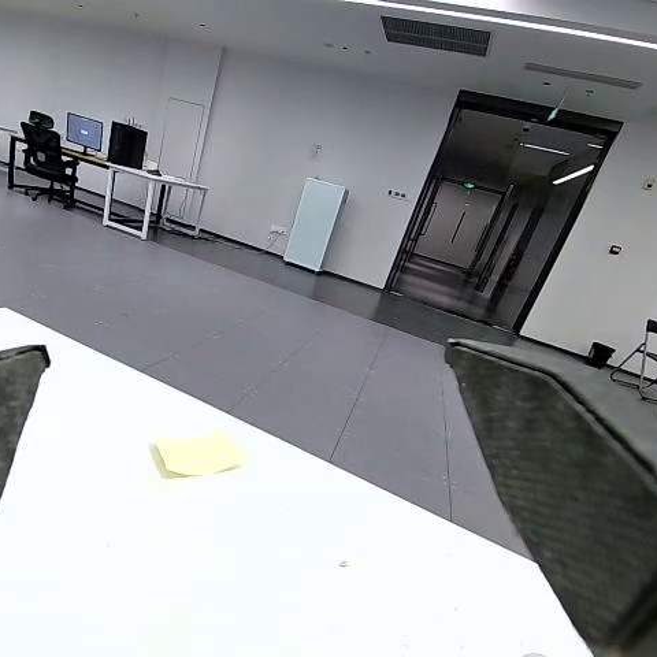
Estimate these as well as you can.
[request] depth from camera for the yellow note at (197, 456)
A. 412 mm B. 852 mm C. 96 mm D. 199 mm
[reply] A
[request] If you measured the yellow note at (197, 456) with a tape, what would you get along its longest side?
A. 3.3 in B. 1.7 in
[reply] A
